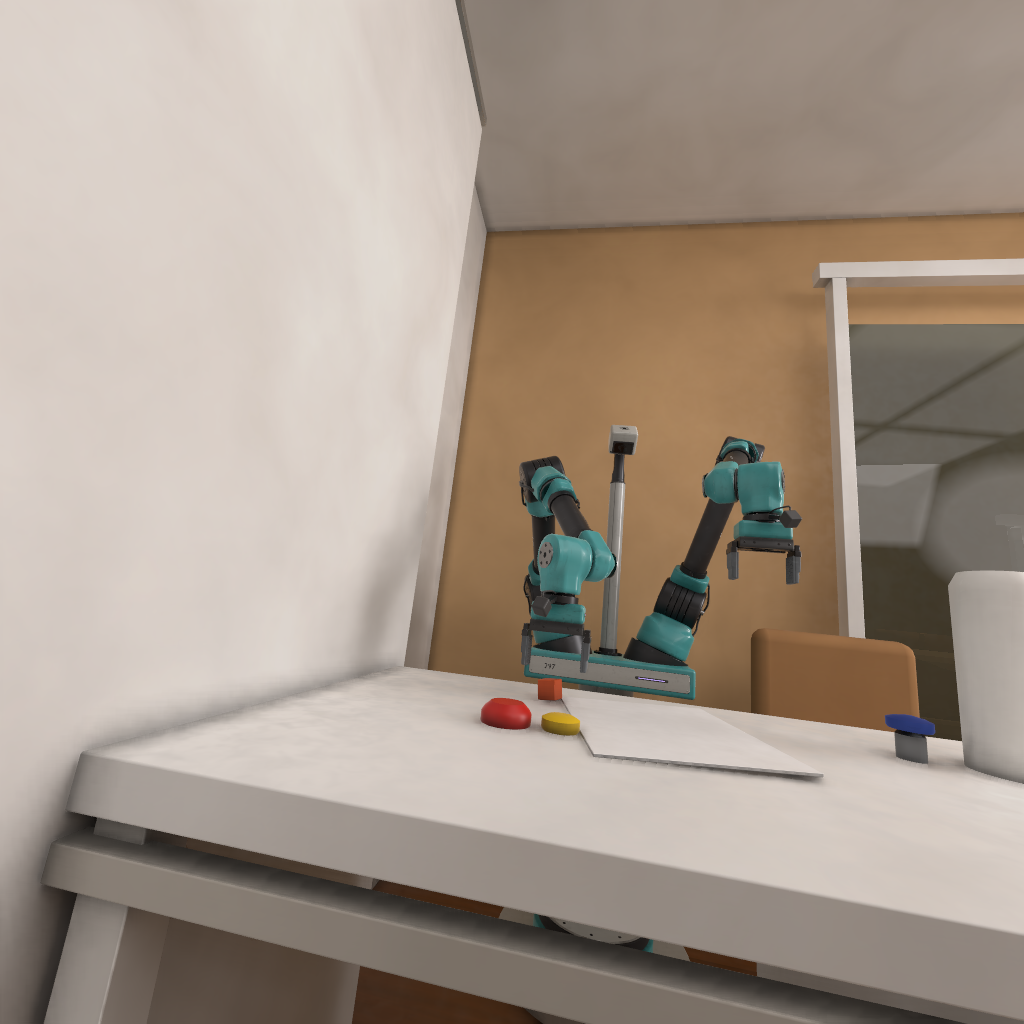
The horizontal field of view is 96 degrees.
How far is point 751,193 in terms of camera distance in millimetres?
1962

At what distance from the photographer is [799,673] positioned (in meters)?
1.335

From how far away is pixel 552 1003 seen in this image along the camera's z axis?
11.44 inches

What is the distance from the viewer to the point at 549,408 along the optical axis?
6.718ft

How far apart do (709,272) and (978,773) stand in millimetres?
2065

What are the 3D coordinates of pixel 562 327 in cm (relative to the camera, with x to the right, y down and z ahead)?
(23.5, -86.0, 212.7)

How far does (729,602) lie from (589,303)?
1455mm

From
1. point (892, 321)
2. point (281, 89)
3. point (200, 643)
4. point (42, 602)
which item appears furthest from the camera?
point (892, 321)

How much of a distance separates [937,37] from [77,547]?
8.051ft

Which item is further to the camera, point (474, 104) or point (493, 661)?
point (493, 661)

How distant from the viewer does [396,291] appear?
2.945ft

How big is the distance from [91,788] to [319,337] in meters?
0.565

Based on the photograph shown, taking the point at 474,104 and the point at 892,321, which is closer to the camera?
the point at 474,104

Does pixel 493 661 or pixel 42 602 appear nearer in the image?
pixel 42 602

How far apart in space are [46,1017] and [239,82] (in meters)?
0.871

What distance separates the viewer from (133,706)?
42.4 cm

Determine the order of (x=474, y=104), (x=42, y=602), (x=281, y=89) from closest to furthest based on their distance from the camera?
1. (x=42, y=602)
2. (x=281, y=89)
3. (x=474, y=104)

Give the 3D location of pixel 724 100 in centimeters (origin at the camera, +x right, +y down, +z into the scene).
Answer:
(75.8, -146.8, 162.8)

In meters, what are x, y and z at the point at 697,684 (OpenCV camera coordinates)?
(0.696, 0.647, 1.712)

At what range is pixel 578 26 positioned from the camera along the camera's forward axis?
146.6cm

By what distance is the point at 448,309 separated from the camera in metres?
1.203

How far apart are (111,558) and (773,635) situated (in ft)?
5.027

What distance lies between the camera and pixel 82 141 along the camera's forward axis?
352 mm
